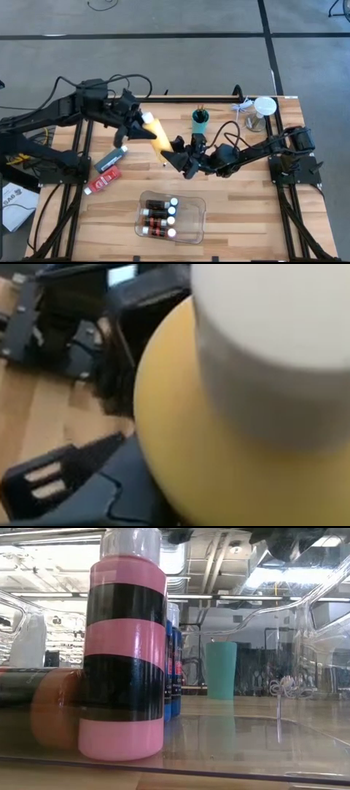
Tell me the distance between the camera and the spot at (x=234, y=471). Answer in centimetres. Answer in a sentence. The camera is 7 cm from the spot at (x=234, y=471).
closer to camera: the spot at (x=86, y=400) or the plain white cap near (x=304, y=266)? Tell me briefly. Going with the plain white cap near (x=304, y=266).
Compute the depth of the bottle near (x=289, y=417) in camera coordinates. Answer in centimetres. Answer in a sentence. That's 6 cm.
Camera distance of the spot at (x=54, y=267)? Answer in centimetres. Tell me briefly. 62 cm, roughly.
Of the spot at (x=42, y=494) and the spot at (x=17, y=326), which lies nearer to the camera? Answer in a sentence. The spot at (x=42, y=494) is the nearer one.
